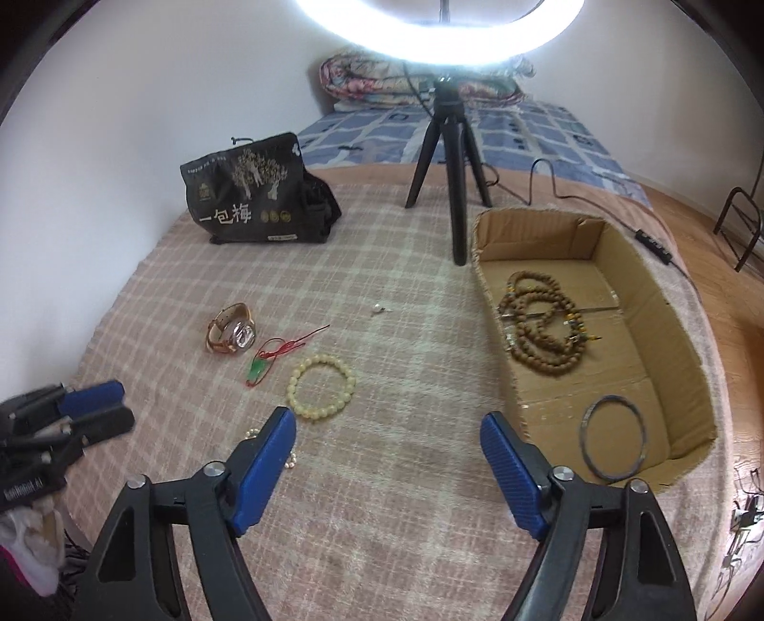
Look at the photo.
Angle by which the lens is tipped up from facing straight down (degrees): 40
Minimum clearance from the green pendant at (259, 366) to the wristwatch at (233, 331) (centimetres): 2.0
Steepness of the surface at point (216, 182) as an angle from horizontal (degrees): 80
